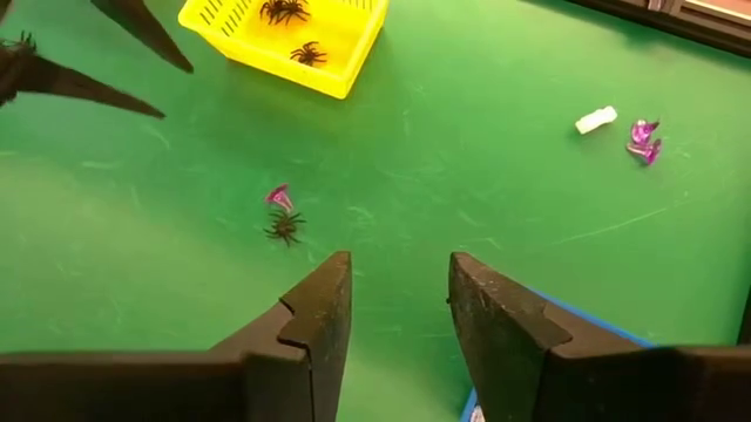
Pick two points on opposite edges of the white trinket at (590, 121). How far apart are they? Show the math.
Physical size ~ 3.7 cm
Opposite edges: (576, 128), (616, 110)
Apparent size = sqrt((616 - 576)**2 + (128 - 110)**2) = 44 px
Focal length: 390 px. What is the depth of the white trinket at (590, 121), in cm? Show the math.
Distance = focal length * physical size / apparent size = 390 * 3.7 / 44 = 32.8 cm
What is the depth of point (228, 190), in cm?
32.9
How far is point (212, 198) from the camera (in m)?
0.328
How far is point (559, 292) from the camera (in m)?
0.293
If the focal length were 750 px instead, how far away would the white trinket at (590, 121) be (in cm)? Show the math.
Distance = focal length * physical size / apparent size = 750 * 3.7 / 44 = 63.1 cm
